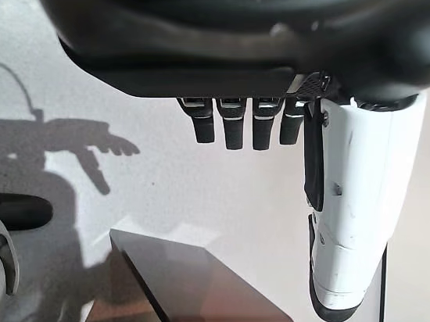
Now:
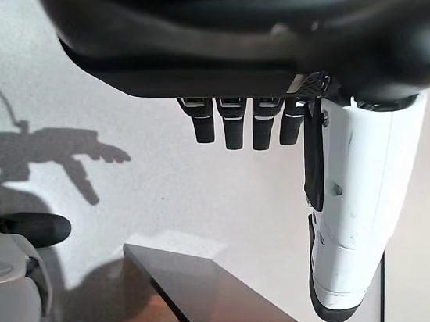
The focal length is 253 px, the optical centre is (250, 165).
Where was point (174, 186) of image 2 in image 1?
[166, 171]
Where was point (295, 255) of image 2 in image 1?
[293, 247]
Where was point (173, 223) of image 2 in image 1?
[165, 210]
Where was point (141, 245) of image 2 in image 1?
[128, 230]
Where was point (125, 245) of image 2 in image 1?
[111, 231]
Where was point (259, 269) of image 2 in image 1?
[255, 259]
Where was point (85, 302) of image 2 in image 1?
[69, 287]
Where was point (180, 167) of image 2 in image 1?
[173, 151]
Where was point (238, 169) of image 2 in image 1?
[235, 156]
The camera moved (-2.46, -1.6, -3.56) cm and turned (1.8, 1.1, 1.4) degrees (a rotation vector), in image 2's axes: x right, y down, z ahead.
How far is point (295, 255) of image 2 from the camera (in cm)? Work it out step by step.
In image 1: (293, 247)
Lens distortion: small
With the camera's turn undone = (293, 247) rotated by (-1.8, -1.1, -1.4) degrees = (291, 255)
Disparity in x = 291 - 295 = -4 px, too small to triangulate
Estimated depth ≈ 102.5 cm
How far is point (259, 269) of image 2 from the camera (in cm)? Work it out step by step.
In image 1: (255, 259)
Lens distortion: small
With the camera's turn undone = (255, 259) rotated by (-1.8, -1.1, -1.4) degrees = (253, 268)
Disparity in x = 253 - 259 = -6 px, too small to triangulate
Estimated depth ≈ 89.2 cm
